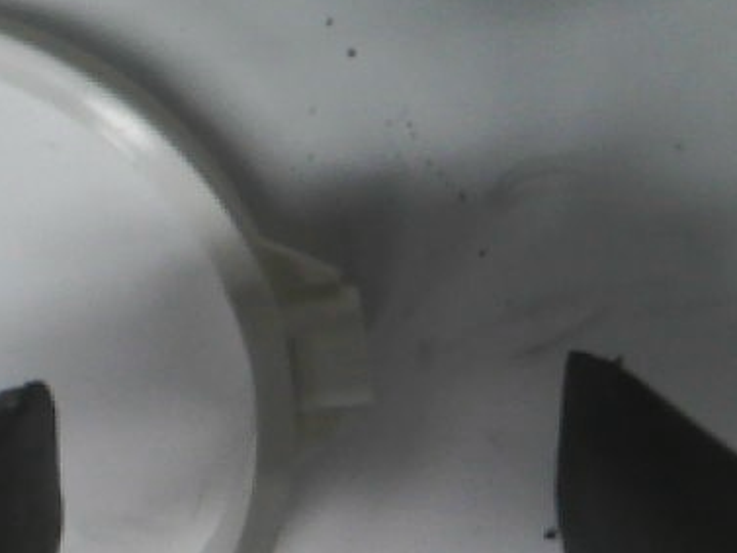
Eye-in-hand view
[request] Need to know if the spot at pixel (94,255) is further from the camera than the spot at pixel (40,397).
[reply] Yes.
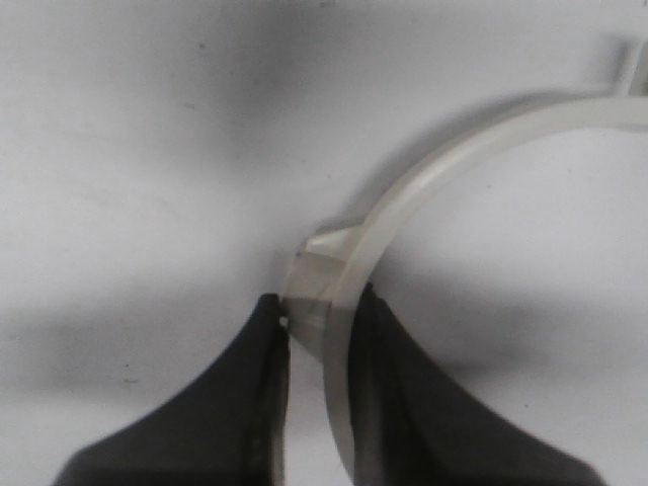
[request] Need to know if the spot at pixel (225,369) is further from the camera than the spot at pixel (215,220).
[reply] No.
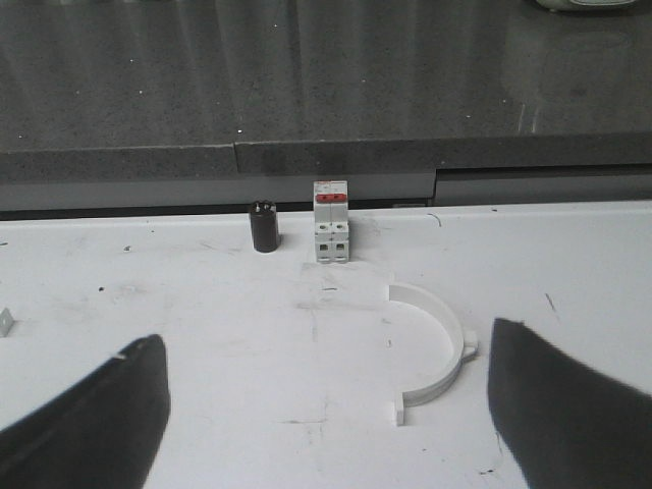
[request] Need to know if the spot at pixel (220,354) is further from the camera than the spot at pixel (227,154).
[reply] No.
